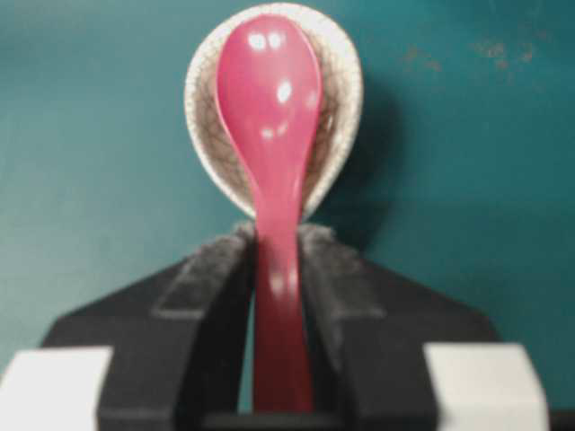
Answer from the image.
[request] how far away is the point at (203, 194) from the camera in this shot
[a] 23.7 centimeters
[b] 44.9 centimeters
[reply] a
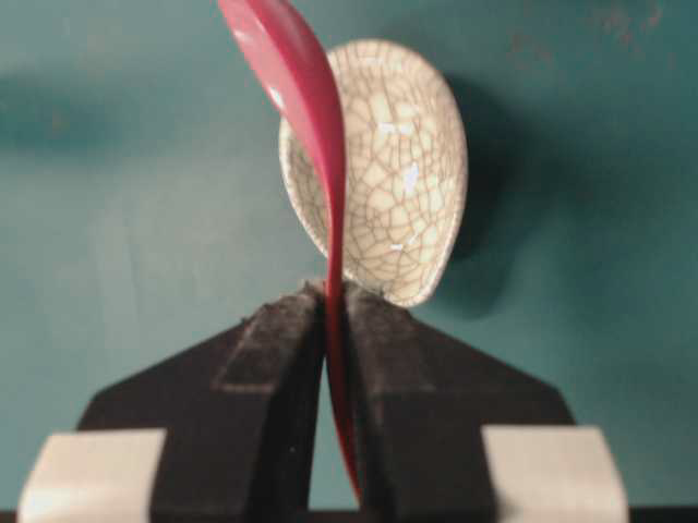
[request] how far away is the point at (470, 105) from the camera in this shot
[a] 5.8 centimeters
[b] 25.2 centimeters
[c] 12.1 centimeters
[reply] b
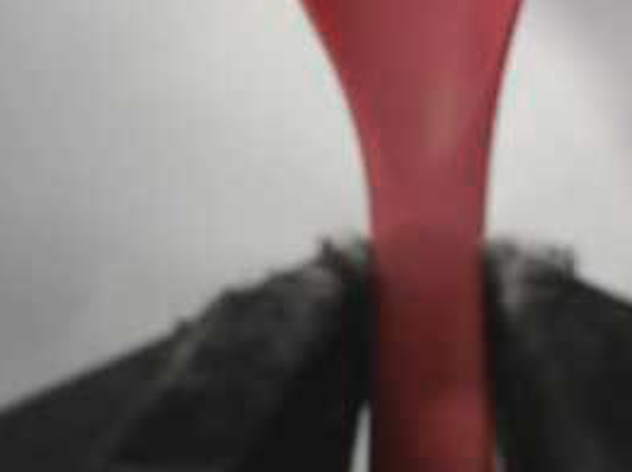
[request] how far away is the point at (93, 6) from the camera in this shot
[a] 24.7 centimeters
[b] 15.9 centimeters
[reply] a
